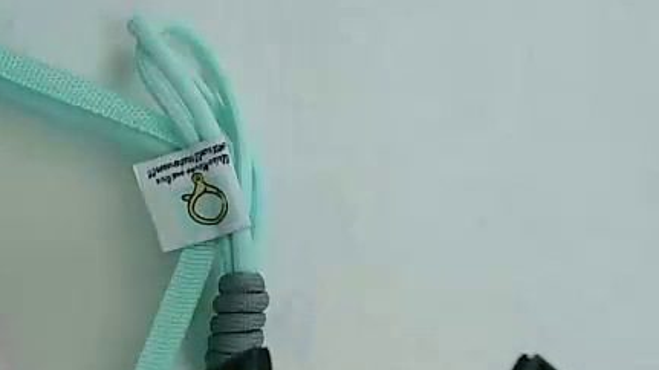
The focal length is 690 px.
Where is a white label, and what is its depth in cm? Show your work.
Pixel: (191, 188)
Edges: (149, 210), (237, 180)
Size in pixels = sqrt((237 - 149)^2 + (210 - 180)^2) = 93 px
Real size ≈ 3.0 cm
Depth = focal length * real size / size in pixels = 690 * 3.0 / 93 = 22.3 cm
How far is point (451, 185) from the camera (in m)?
0.26
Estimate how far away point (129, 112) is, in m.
0.23
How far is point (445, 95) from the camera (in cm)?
26.2
